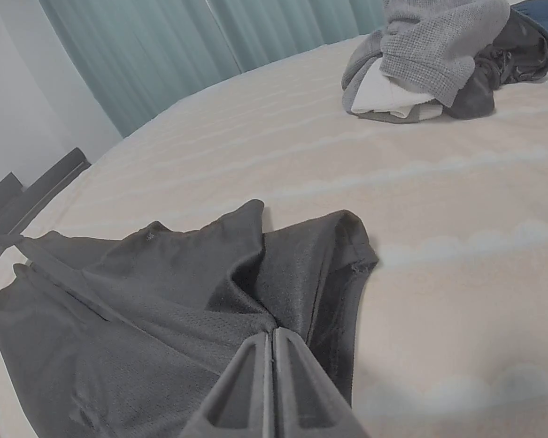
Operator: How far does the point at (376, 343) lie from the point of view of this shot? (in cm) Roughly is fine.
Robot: 10 centimeters
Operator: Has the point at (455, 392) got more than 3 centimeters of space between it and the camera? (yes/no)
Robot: yes
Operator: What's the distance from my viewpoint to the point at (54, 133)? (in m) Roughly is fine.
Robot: 1.66 meters
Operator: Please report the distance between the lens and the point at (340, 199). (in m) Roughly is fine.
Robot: 0.18 meters
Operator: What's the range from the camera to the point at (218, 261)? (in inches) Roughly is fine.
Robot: 6 inches
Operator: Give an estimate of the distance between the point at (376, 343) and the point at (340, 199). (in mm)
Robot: 108 millimeters
